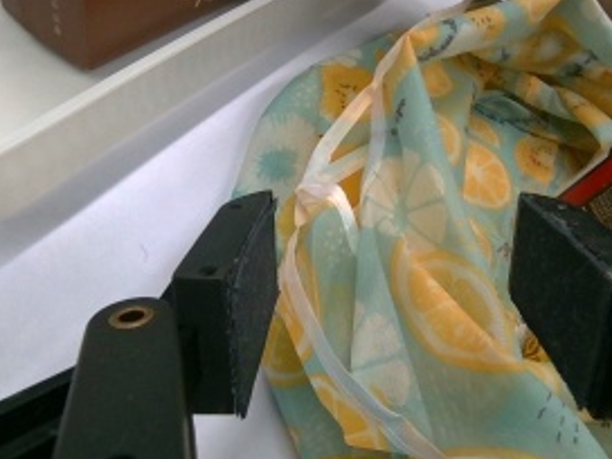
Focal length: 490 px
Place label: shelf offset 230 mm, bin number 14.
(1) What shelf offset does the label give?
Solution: The label gives a shelf offset of 230 mm.
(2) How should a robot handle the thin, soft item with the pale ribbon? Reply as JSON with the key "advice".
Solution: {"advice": "Pinch a gathered fold gently and lift slowly, so the thin material does not snag or tear."}
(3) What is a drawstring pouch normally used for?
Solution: It is normally used for holding and carrying small items.
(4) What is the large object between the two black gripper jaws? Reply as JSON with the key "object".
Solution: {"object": "citrus-print fabric bag"}
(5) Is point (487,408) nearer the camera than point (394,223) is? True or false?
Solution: true
